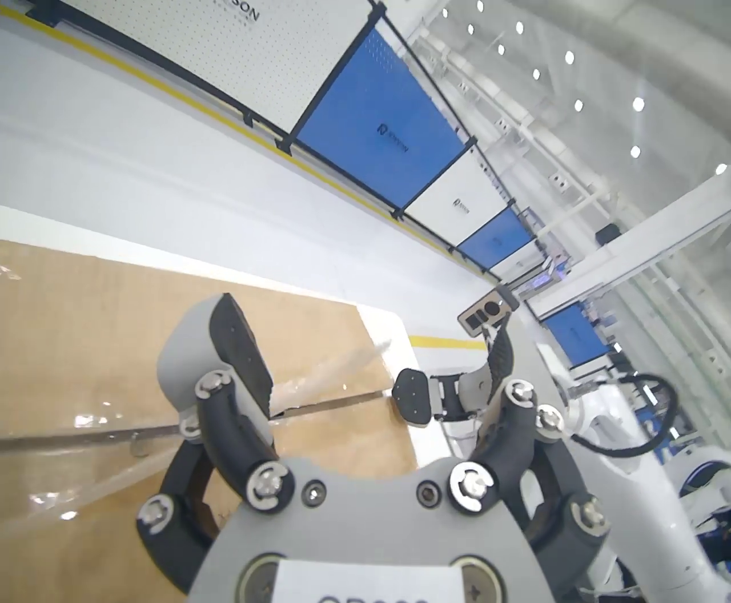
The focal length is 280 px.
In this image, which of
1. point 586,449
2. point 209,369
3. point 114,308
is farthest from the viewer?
point 586,449

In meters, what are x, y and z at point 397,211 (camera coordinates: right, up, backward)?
(0.314, 1.067, -3.185)

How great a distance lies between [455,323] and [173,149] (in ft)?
8.448

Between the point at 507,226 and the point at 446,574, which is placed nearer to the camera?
the point at 446,574

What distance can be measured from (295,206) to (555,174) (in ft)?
19.475

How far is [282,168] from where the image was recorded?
203.6cm

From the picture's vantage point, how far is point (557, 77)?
497.9 cm

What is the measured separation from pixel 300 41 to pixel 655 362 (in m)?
8.429

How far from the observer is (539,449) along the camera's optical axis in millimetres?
79

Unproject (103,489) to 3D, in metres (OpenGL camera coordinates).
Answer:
(-0.129, -0.090, -0.120)

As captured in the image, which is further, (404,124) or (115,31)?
(404,124)

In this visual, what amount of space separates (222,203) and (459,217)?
121.04 inches

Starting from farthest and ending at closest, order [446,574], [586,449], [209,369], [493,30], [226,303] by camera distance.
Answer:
[493,30] → [586,449] → [226,303] → [209,369] → [446,574]

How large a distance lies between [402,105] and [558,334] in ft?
17.876

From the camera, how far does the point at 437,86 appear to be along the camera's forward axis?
7.521ft

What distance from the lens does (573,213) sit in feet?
17.708

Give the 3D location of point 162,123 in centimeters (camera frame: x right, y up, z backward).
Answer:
(-113.5, 97.5, -140.2)

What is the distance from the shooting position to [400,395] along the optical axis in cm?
27.6

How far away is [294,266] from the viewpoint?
1.527 metres

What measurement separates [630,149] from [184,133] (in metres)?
7.183

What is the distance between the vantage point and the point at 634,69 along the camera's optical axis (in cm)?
375.8

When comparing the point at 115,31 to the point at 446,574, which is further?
the point at 115,31

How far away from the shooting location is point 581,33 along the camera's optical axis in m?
4.046
